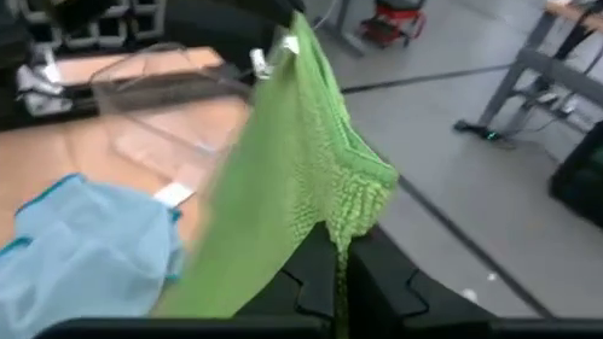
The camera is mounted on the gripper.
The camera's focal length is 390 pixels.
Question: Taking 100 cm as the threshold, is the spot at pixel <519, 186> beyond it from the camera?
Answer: yes

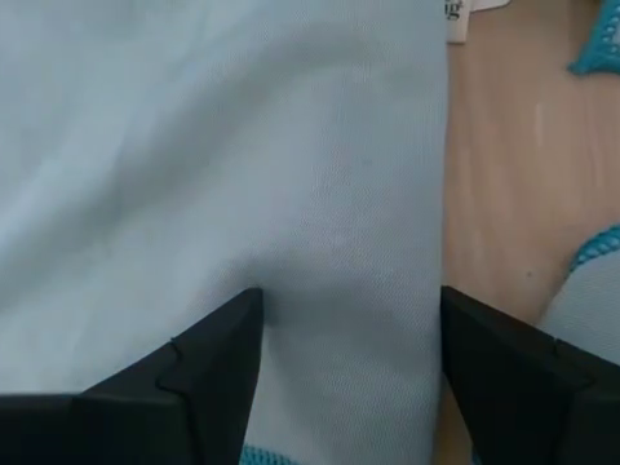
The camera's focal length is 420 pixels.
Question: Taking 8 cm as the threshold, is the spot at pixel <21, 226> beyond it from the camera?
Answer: yes

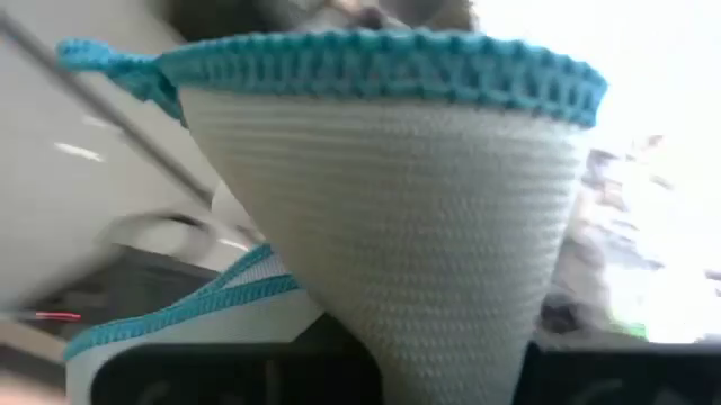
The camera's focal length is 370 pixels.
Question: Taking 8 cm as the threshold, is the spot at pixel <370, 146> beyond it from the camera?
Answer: no

